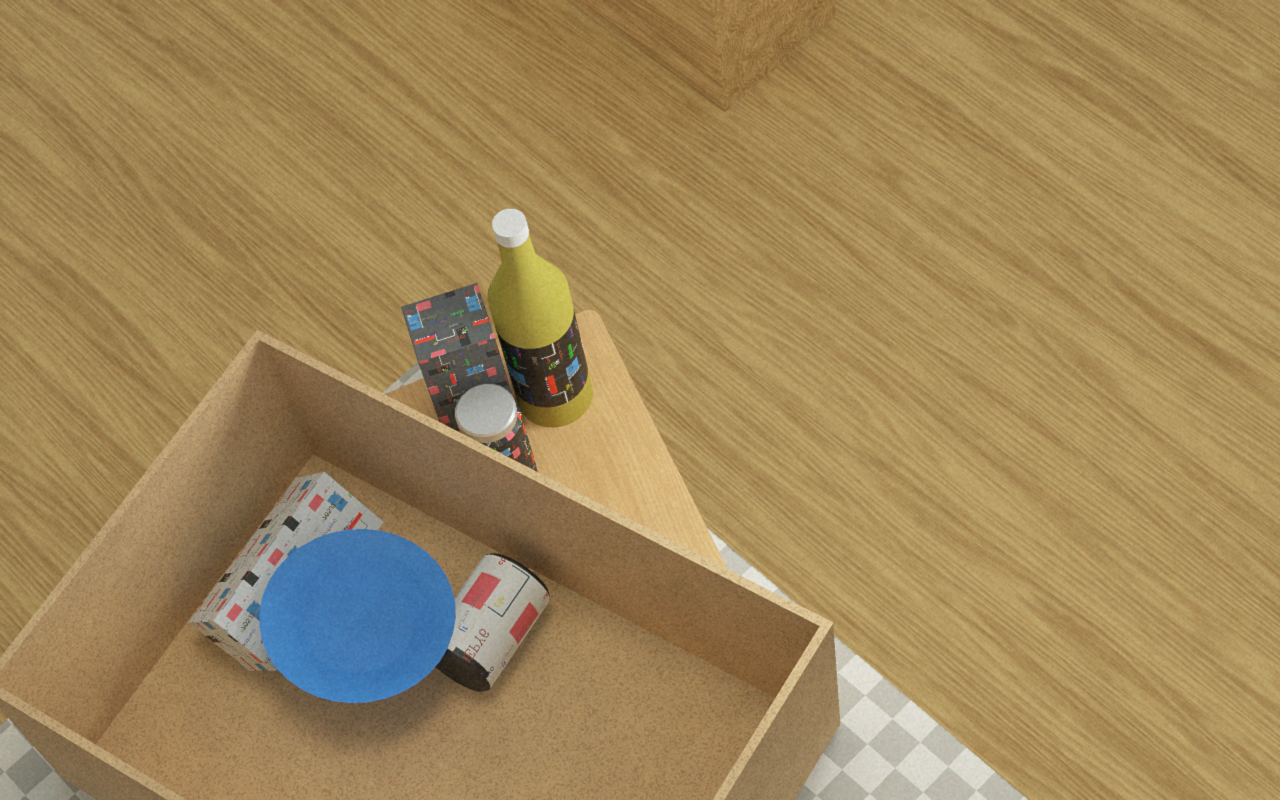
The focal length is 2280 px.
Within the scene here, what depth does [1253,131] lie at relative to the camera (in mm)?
3225

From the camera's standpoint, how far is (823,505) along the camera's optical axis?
3.00 m

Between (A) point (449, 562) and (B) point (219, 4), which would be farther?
(B) point (219, 4)

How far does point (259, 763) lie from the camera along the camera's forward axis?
209.8 centimetres

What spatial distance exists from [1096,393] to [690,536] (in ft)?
3.42

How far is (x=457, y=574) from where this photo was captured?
7.136 ft

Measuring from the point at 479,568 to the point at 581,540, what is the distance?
5.01 inches

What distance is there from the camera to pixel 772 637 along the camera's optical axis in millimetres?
1956

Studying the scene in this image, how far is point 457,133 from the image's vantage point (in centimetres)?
336.8

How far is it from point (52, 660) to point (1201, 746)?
56.91 inches

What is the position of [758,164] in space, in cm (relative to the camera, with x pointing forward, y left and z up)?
(328.4, -17.1, 33.9)

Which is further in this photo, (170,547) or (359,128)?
(359,128)

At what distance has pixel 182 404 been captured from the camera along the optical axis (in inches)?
125.18

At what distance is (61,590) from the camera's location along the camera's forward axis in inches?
77.27

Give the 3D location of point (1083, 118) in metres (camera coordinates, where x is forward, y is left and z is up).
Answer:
(3.266, -0.635, 0.403)

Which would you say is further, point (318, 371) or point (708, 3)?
point (708, 3)

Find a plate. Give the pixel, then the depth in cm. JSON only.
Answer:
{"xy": [357, 615], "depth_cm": 208.6}

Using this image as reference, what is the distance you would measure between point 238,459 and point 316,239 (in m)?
1.20

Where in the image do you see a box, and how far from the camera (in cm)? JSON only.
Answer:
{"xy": [454, 347], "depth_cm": 208.8}
